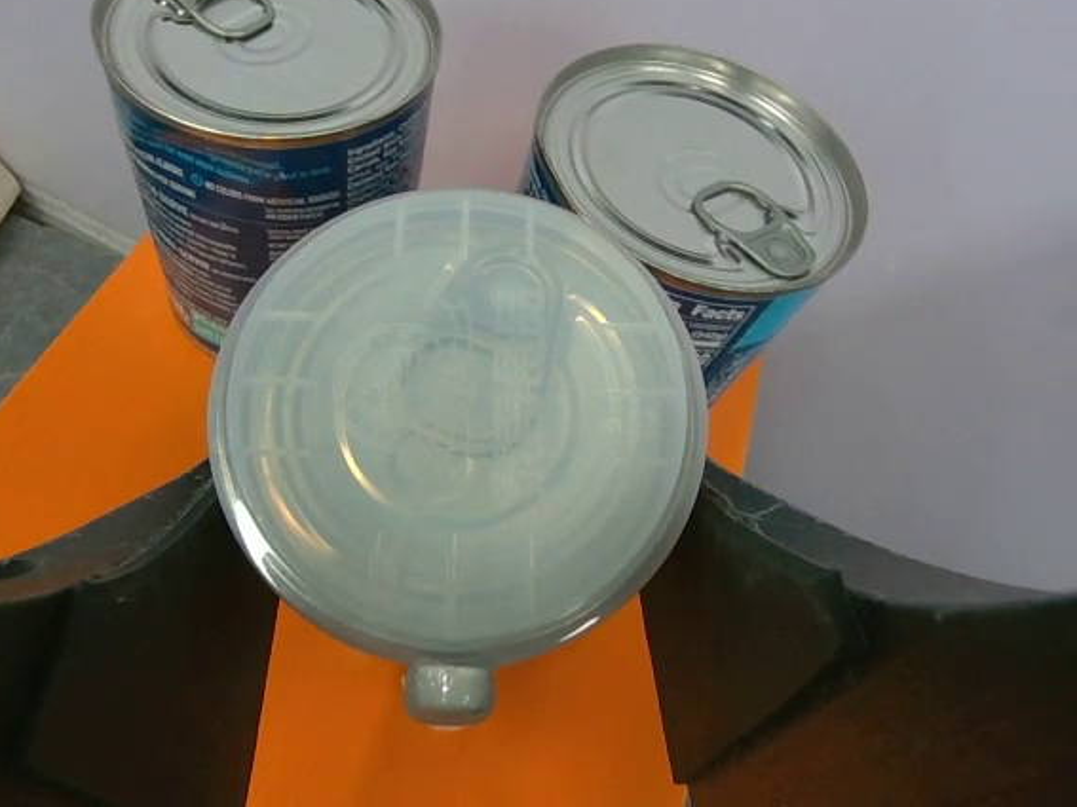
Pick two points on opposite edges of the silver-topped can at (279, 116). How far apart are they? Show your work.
True size ≈ 7.8 cm
Edges: (131, 160), (434, 71)
Size in the image = √((434 − 131)² + (160 − 71)²) = 316 px
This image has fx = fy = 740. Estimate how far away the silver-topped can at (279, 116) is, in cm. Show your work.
Distance from the camera = focal length × true size / size in the image = 740 × 7.8 / 316 = 18.3 cm
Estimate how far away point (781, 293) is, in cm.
16.7
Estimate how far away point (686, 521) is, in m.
0.102
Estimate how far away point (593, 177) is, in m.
0.175
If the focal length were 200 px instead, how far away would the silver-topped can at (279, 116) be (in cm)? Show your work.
Distance from the camera = focal length × true size / size in the image = 200 × 7.8 / 316 = 4.9 cm
